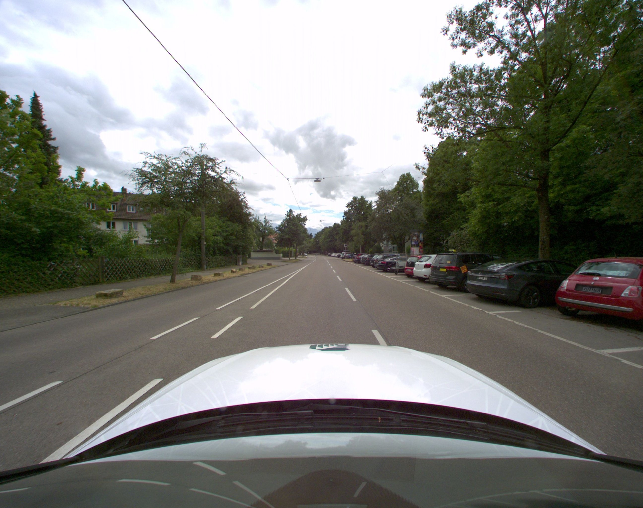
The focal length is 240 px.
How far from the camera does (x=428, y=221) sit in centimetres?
3271

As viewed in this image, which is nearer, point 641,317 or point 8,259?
point 641,317

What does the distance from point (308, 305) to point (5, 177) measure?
37.1 ft

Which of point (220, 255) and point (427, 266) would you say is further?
point (220, 255)

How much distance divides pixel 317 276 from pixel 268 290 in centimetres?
610

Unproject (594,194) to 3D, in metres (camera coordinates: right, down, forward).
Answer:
(15.36, -3.25, 13.75)

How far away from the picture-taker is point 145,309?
7124 millimetres

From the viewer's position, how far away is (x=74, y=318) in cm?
620

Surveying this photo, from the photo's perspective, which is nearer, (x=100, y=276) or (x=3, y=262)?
(x=3, y=262)

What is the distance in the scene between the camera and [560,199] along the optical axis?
576 inches

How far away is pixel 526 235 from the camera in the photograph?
18.6 m

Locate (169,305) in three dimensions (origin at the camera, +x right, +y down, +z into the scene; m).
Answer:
(-4.99, 1.66, 7.66)

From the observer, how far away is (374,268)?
82.5ft

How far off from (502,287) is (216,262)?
22549 mm

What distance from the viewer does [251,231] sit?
30.3 metres

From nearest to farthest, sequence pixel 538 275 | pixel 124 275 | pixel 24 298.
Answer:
1. pixel 538 275
2. pixel 24 298
3. pixel 124 275

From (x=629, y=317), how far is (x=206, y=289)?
13128 millimetres

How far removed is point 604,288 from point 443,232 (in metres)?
27.6

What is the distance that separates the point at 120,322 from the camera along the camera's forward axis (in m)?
5.72

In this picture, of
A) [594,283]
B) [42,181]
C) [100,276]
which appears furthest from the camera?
[100,276]

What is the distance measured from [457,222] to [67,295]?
32.6 meters

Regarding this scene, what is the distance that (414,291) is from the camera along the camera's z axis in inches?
383

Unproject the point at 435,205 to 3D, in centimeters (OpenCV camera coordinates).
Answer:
(1420, -610, 3121)
